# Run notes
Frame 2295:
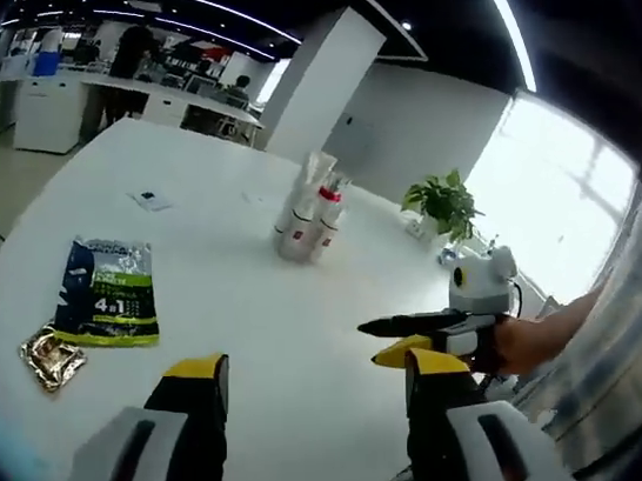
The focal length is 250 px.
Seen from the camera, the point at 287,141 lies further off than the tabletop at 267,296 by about 235.6 centimeters.
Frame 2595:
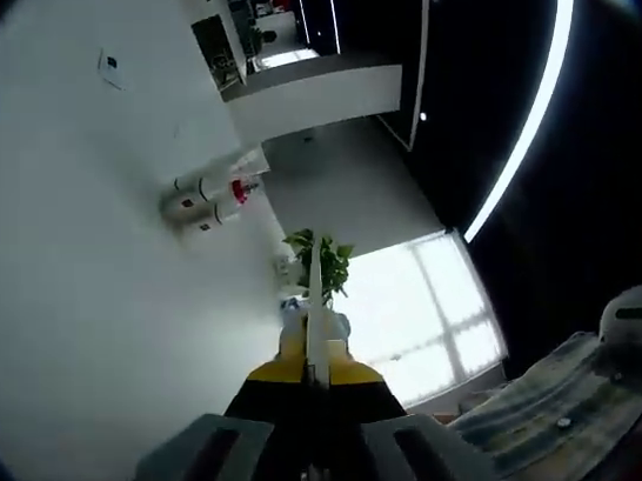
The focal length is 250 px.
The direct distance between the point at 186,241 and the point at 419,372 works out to 249.3 centimeters.
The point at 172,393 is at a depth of 22.4 centimeters.
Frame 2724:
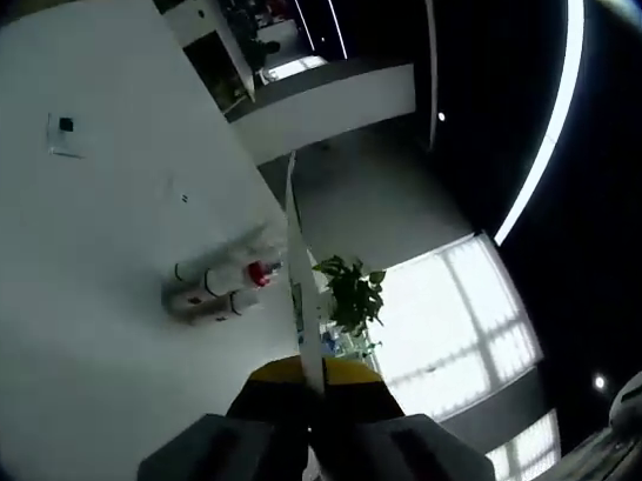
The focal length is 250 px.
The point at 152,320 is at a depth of 23.6 centimeters.
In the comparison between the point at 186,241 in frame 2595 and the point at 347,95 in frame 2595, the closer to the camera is the point at 186,241 in frame 2595.
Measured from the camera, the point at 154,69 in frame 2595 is 34.0 centimeters away.
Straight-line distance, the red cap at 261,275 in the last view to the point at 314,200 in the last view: 284.8 centimeters.
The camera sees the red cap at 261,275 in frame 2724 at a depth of 31.3 centimeters.
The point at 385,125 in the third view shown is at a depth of 350.8 centimeters.
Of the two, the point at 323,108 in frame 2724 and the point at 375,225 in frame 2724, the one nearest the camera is the point at 323,108 in frame 2724.
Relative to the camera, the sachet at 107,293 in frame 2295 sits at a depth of 18.4 centimeters.
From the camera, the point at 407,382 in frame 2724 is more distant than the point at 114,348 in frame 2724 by 184.0 centimeters.
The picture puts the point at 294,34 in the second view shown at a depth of 445.5 centimeters.
